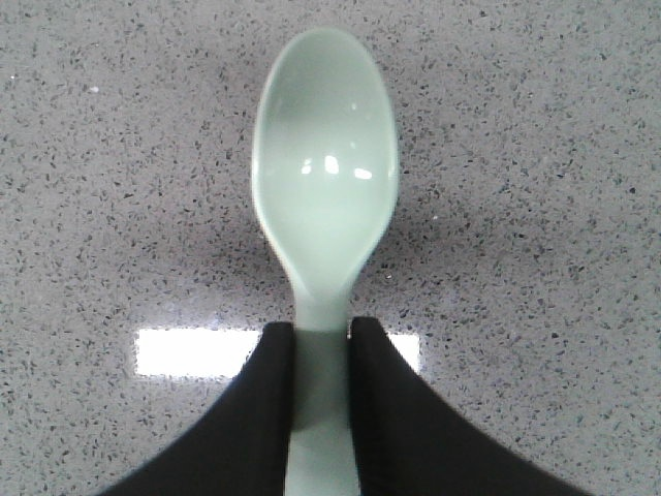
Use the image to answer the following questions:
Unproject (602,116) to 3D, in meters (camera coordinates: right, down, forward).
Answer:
(0.147, -0.057, 0.267)

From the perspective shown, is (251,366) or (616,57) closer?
(251,366)

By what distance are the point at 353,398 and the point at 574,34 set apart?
24.5cm

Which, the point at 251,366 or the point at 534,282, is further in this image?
the point at 534,282

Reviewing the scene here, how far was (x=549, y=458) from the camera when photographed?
260 millimetres

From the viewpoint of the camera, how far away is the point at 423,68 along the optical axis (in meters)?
0.267

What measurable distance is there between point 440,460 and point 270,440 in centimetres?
2.3

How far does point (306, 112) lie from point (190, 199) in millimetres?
156

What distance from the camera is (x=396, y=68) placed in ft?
0.875

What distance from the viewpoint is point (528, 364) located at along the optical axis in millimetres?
262

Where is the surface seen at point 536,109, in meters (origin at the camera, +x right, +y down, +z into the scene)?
(0.113, -0.061, 0.267)

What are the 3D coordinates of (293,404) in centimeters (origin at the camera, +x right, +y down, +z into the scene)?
(-0.5, 3.8, 10.9)

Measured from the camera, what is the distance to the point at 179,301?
25.9 centimetres

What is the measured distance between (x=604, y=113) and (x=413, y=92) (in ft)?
0.326

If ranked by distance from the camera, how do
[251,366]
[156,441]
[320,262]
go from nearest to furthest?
[251,366] → [320,262] → [156,441]

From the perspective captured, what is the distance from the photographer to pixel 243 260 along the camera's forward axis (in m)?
0.261

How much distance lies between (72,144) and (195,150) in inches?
2.43

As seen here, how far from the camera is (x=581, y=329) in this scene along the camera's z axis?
0.863 ft

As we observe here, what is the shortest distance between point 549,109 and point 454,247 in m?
0.087

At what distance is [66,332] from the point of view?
25.8 cm

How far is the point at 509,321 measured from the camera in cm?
26.2

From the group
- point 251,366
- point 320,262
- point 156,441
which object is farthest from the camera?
point 156,441
